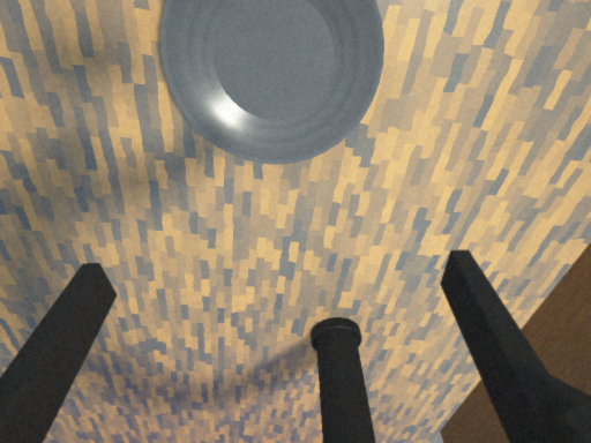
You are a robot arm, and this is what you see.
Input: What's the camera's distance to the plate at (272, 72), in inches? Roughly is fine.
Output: 14 in
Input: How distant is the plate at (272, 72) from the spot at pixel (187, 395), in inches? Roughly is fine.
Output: 27 in
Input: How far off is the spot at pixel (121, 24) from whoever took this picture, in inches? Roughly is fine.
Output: 13 in
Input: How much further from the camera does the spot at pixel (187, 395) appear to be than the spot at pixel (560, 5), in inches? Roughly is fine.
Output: 16 in
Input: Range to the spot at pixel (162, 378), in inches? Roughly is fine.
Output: 28 in
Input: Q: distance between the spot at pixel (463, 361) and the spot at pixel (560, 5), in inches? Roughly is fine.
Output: 24 in
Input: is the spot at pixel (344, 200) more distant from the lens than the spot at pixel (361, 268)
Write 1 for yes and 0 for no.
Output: 0
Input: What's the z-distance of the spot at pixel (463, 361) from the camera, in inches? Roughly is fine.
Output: 27 in
